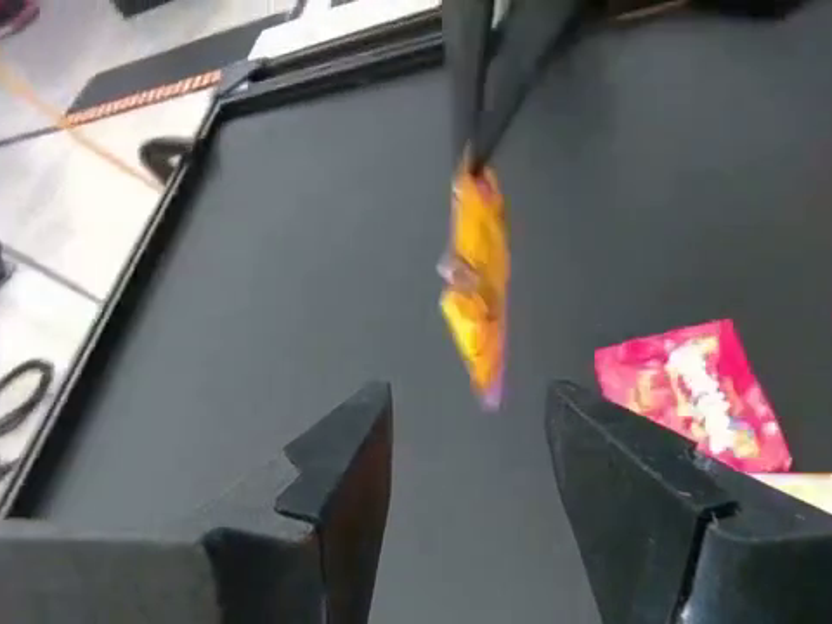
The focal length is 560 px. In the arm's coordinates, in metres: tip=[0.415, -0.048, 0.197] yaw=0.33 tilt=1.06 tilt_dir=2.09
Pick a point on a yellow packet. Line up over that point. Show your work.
Yellow packet: pixel (474, 267)
Going straight down, the gripper lands at: (584, 616)
Gap right in the picture ≈ -0.003 m
Gap up in the picture ≈ 0.069 m
Picture right, in the arm's axes = (cos(yaw), sin(yaw)) = (cos(0.33), sin(0.33)) = (0.946, 0.324)
Picture up, in the arm's axes = (-sin(yaw), cos(yaw)) = (-0.324, 0.946)
Move = gap right × picture right + gap up × picture up = -0.003 × (0.946, 0.324) + 0.069 × (-0.324, 0.946) = (-0.025, 0.064) m
New position = tip + move = (0.415, -0.048) + (-0.025, 0.064) = (0.390, 0.016) m
Length of the move = √((-0.025)² + 0.064²) = 0.069 m
Lined up already (within 0.02 m)? 0.069 ≥ 0.02, so no
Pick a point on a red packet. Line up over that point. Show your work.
Red packet: pixel (675, 373)
Going straight down, the gripper lands at: (584, 616)
Gap right in the picture ≈ 0.068 m
Gap up in the picture ≈ 0.110 m
Picture right, in the arm's axes = (cos(yaw), sin(yaw)) = (cos(0.33), sin(0.33)) = (0.946, 0.324)
Picture up, in the arm's axes = (-sin(yaw), cos(yaw)) = (-0.324, 0.946)
Move = gap right × picture right + gap up × picture up = 0.068 × (0.946, 0.324) + 0.110 × (-0.324, 0.946) = (0.029, 0.126) m
New position = tip + move = (0.415, -0.048) + (0.029, 0.126) = (0.444, 0.078) m
Length of the move = √(0.029² + 0.126²) = 0.129 m
Lined up already (within 0.02 m)? 0.129 ≥ 0.02, so no
